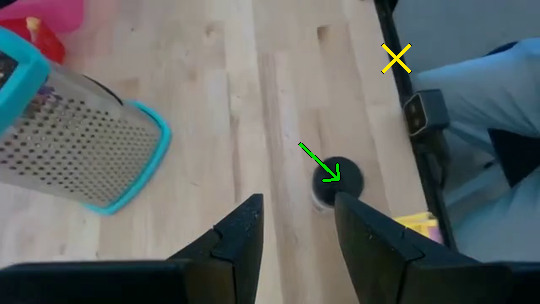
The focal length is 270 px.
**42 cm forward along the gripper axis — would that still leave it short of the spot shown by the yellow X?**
No.

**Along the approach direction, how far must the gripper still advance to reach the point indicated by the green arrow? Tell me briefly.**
About 11.9 cm, forward only.

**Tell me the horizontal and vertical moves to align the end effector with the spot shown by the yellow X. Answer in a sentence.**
It needs 16.4 cm to the right and 5.2 cm up.

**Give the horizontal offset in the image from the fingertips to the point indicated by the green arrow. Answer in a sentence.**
It comes to 4.7 cm to the right.

